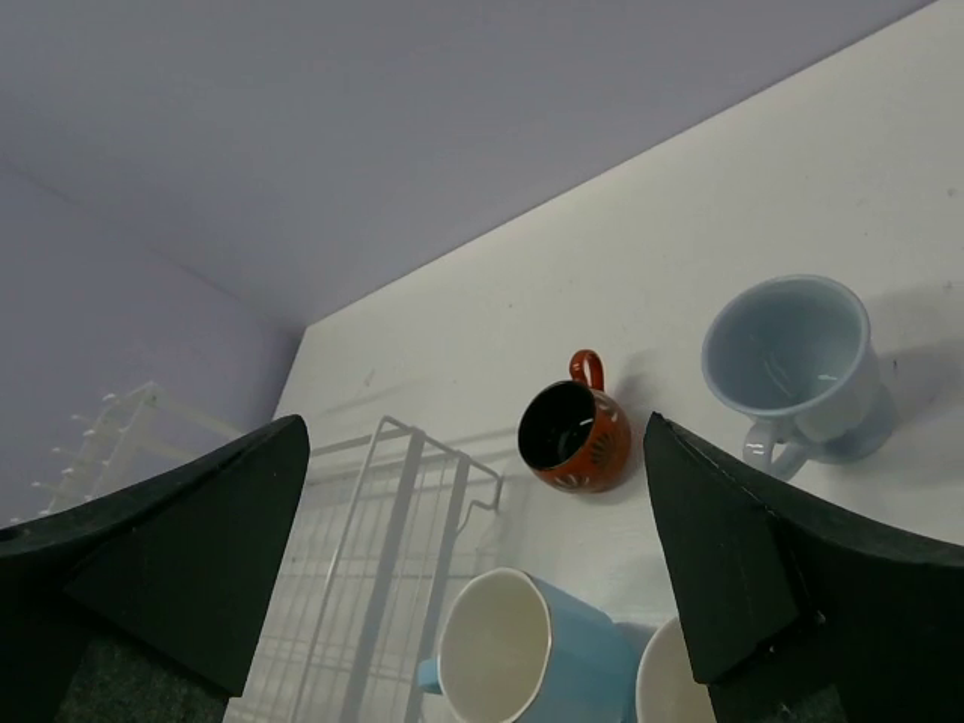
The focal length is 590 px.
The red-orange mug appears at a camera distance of 48.5 centimeters.
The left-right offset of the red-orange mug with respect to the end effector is 5.9 centimeters right.
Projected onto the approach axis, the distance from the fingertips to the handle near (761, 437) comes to 8.3 centimeters.
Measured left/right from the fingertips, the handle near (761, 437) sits 14.3 centimeters right.
